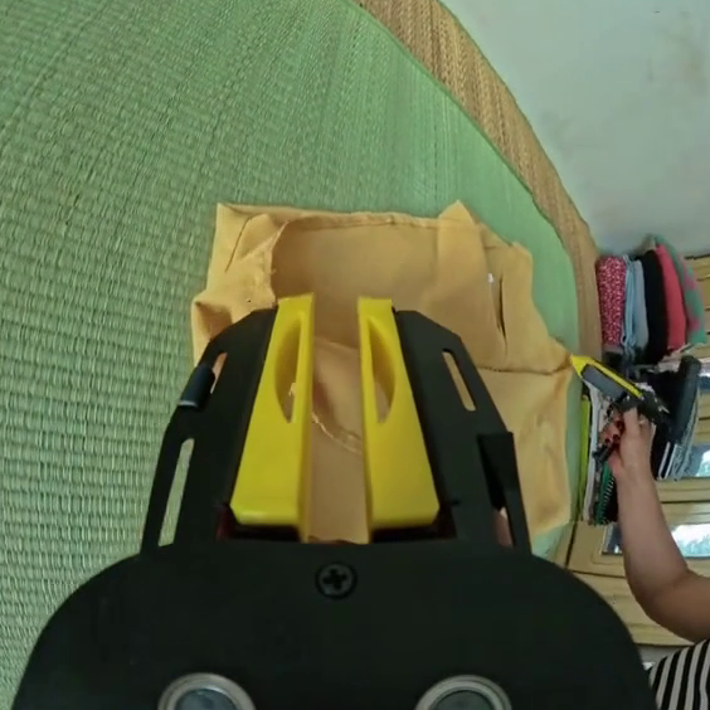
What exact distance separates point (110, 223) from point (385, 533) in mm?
161

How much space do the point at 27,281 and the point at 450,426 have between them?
0.535 ft

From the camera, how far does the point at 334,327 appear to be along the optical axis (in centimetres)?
22.0

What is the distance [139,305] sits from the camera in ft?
0.459

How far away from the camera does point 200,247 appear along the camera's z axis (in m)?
0.161

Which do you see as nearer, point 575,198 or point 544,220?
point 544,220

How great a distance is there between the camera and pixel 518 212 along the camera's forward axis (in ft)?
1.614

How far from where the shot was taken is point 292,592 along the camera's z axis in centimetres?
4.9

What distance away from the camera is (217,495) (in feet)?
0.215

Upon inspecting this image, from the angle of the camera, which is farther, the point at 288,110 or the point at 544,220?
the point at 544,220

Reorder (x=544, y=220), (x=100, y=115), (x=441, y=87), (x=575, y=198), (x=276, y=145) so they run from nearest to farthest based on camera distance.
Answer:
(x=100, y=115) → (x=276, y=145) → (x=441, y=87) → (x=544, y=220) → (x=575, y=198)

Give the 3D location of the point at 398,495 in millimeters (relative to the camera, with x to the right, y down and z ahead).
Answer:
(9, 29, 69)

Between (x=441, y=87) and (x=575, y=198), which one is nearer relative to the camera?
(x=441, y=87)

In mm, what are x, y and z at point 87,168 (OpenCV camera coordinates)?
(-123, -82, 118)

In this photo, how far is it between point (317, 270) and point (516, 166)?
0.521m

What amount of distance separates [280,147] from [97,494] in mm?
215

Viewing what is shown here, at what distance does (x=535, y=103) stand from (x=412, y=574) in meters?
0.881

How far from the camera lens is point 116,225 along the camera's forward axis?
0.429ft

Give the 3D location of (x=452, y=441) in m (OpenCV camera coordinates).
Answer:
(0.022, 0.020, 0.078)

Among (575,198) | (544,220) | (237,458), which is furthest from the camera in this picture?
(575,198)

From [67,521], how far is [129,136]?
0.182 metres

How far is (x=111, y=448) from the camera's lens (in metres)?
0.129

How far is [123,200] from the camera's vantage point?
132mm
